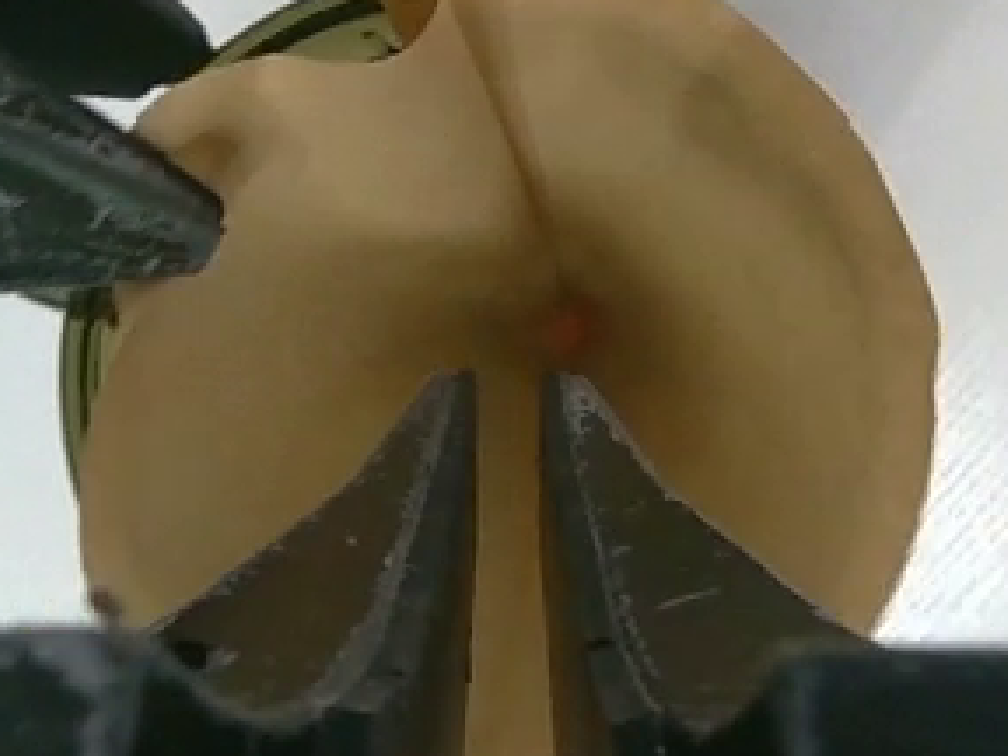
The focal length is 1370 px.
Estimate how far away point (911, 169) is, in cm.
35.9
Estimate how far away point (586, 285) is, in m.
0.186
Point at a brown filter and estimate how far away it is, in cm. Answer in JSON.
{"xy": [589, 173], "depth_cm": 17.2}
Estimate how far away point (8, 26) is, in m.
0.166
